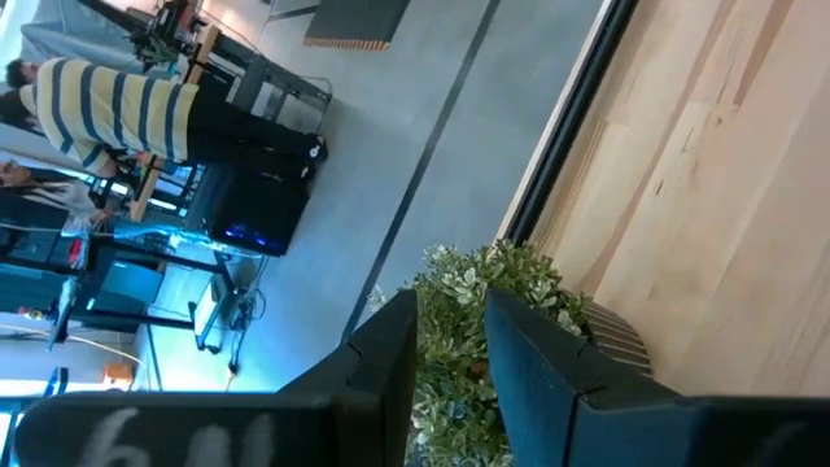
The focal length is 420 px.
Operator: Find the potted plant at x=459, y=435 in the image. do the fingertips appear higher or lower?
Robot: higher
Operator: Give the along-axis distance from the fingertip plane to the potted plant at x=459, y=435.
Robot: 74 mm
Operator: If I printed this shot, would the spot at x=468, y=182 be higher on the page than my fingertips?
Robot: yes
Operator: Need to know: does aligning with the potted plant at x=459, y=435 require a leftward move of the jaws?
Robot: no
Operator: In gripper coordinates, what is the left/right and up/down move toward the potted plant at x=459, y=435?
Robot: right by 12 mm, down by 117 mm
